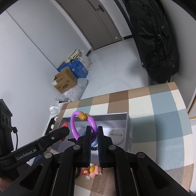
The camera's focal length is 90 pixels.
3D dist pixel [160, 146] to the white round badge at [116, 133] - 0.108 m
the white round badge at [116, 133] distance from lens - 0.204 m
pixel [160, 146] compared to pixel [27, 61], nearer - pixel [160, 146]
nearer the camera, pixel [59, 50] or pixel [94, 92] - pixel [94, 92]
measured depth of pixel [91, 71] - 1.492 m
